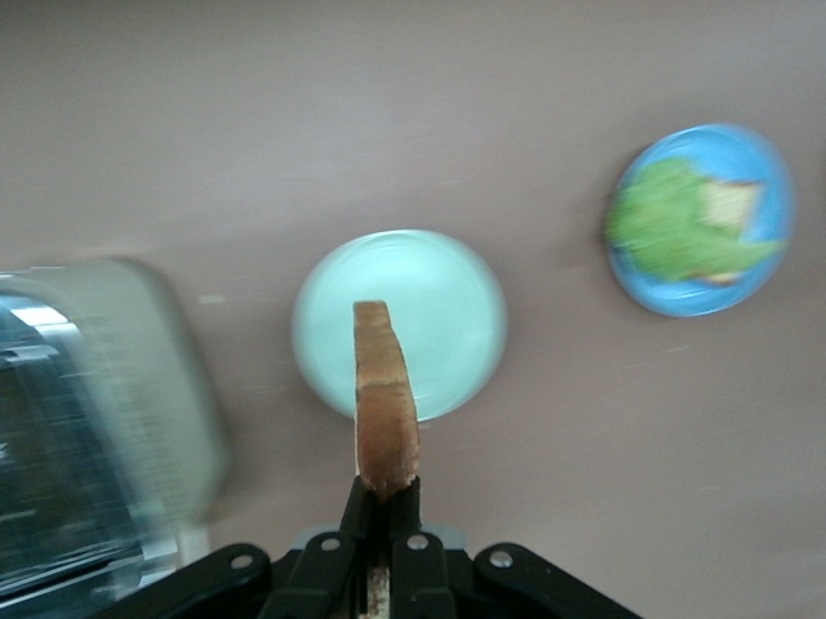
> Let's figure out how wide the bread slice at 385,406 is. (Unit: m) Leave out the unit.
0.017
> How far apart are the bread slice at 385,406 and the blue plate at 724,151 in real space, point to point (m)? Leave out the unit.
0.550
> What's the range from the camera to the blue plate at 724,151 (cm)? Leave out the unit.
53.1
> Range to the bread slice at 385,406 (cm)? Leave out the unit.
14.7
